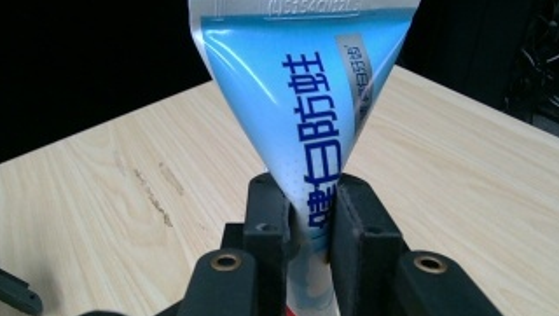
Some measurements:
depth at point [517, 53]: 1.21 metres
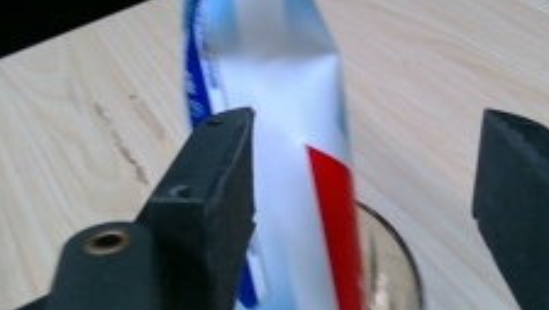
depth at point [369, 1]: 0.43 metres
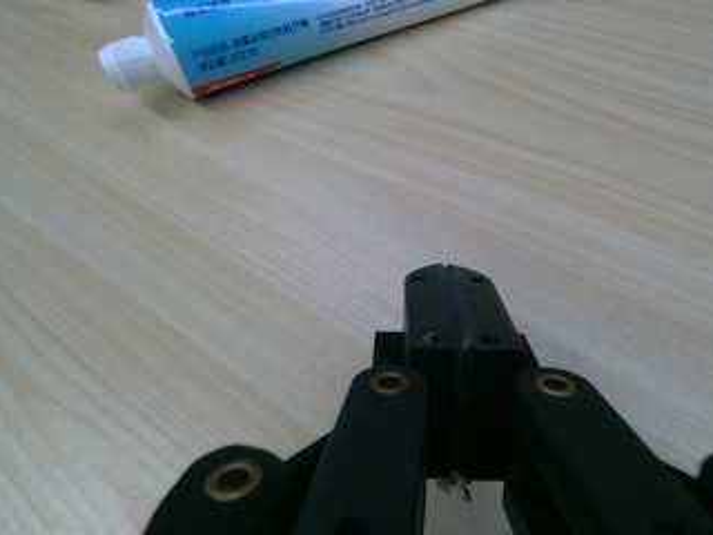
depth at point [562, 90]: 0.18 metres
